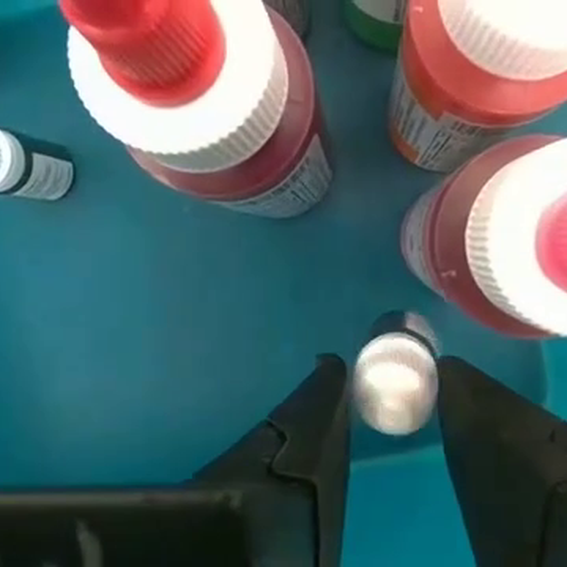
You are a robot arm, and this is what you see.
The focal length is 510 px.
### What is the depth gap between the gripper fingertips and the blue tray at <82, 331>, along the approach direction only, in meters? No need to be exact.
0.06 meters or so.

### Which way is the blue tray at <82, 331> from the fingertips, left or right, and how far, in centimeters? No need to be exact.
Something like 10 centimeters to the left.

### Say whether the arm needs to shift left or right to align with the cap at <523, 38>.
Right, I think.

